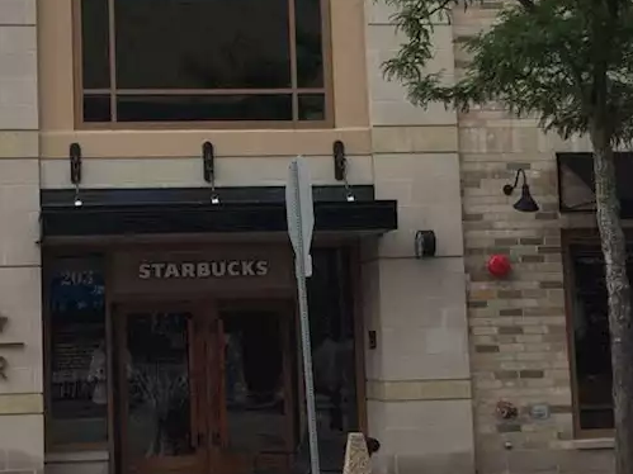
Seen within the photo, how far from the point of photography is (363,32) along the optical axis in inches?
586

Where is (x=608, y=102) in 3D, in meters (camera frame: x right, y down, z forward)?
(2.41, -1.13, 11.03)

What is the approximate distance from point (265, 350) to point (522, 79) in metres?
5.29

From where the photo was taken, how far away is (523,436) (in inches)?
587

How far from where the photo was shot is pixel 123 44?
14.4 meters

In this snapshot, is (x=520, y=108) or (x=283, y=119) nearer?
(x=520, y=108)

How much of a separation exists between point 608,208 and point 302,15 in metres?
5.25

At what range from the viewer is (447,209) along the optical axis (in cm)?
1483

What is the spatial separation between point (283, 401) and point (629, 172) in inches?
187

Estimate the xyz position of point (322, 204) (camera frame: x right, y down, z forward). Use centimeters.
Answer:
(6, -34, 1372)

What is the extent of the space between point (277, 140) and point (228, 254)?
4.74 feet

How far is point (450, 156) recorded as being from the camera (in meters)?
14.9

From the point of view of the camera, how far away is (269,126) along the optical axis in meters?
14.6

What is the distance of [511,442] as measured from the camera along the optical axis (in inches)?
585

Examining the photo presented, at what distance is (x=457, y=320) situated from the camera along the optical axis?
1475 cm

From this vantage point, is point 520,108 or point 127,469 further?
point 127,469

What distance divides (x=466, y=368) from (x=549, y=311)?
4.02ft

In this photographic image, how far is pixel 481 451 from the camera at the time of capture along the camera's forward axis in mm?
14808

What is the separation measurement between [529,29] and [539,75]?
111 centimetres

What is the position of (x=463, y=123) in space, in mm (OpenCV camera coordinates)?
(1677, -1308, 15077)
